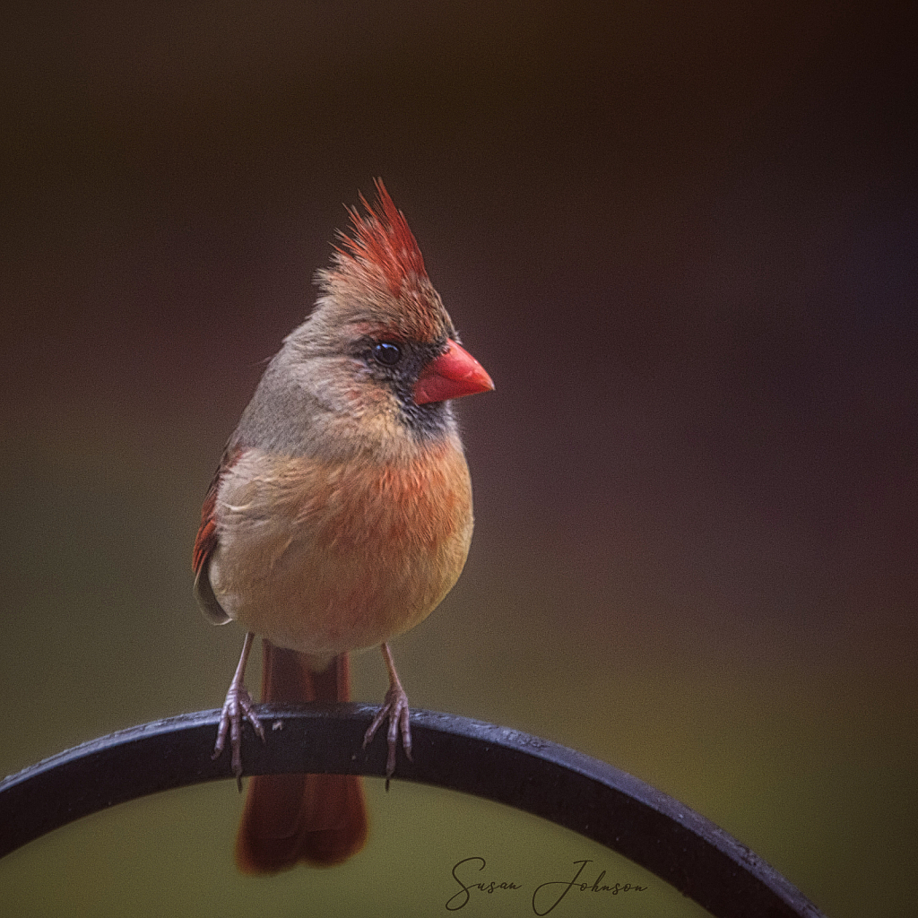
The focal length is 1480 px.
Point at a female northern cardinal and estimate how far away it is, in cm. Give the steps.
Location: (337, 517)
Edge pixels: (276, 870), (386, 192)
Apparent size = sqrt((386 - 276)**2 + (870 - 192)**2) = 687 px
True size ~ 19.5 cm
Depth = focal length * true size / apparent size = 1480 * 19.5 / 687 = 42.0 cm
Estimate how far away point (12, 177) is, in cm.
48.8
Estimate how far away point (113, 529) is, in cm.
50.4
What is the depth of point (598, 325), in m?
0.527
